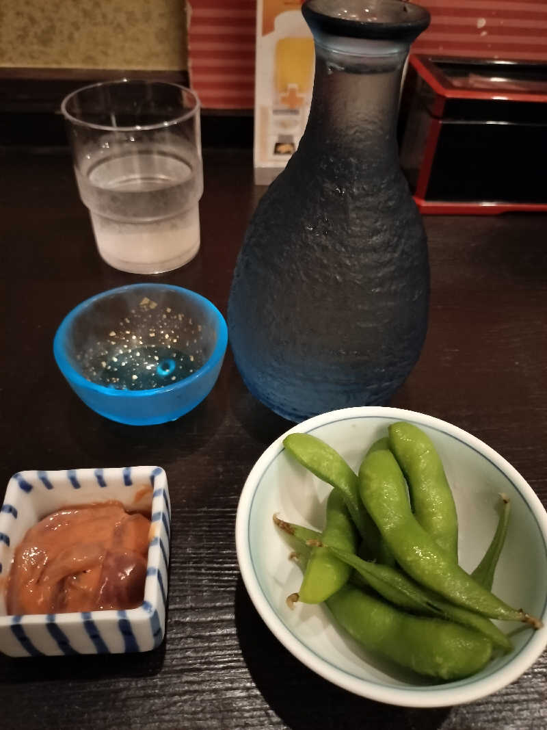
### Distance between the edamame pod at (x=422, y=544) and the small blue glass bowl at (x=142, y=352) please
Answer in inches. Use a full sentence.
The small blue glass bowl at (x=142, y=352) lies at a distance from the edamame pod at (x=422, y=544) of about 5.8 inches.

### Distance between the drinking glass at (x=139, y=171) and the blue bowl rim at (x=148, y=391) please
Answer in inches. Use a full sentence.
The blue bowl rim at (x=148, y=391) lies at a distance from the drinking glass at (x=139, y=171) of about 6.2 inches.

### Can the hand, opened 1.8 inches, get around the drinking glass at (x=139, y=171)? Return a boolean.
false

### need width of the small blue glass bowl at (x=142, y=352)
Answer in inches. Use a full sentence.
The small blue glass bowl at (x=142, y=352) is approximately 2.7 inches in width.

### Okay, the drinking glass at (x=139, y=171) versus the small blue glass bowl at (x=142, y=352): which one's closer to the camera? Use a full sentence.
In this photo, of the drinking glass at (x=139, y=171) and the small blue glass bowl at (x=142, y=352), the one closer to the camera is the small blue glass bowl.

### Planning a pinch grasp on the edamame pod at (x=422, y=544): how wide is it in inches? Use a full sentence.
Edge to edge, the edamame pod at (x=422, y=544) spans 0.5 inches.

